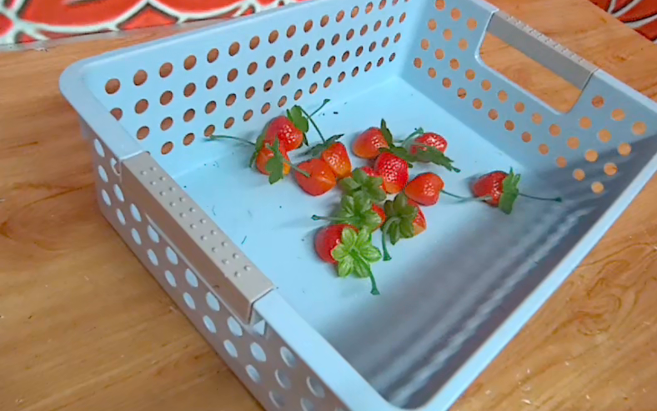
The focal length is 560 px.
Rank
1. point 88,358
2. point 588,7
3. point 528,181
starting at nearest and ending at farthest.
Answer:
1. point 88,358
2. point 528,181
3. point 588,7

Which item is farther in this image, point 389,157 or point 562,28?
point 562,28

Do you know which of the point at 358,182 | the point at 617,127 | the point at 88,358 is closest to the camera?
the point at 88,358

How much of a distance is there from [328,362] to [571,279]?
229 mm

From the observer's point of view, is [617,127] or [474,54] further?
[474,54]

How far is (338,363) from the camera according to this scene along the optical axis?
17.9cm

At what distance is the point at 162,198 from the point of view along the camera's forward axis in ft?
0.697

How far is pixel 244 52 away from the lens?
1.048 feet

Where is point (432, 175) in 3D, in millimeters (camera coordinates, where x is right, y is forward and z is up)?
(65, 355, 17)

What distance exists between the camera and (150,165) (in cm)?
22.0

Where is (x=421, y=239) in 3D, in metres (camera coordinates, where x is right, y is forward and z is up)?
(0.056, 0.344, -0.020)

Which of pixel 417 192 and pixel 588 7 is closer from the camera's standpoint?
pixel 417 192

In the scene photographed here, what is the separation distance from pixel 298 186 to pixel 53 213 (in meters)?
0.139

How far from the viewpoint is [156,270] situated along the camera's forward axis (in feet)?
0.895

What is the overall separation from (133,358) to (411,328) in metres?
0.139

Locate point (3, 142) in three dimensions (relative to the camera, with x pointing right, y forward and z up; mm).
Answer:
(-191, 326, 34)

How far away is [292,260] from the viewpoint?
0.311m

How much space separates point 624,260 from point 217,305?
0.910 ft

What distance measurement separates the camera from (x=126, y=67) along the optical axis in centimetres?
26.7

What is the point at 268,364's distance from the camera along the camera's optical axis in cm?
22.5

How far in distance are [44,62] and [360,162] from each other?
22.6 cm

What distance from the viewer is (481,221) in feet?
1.205

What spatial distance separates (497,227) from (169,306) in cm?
21.2
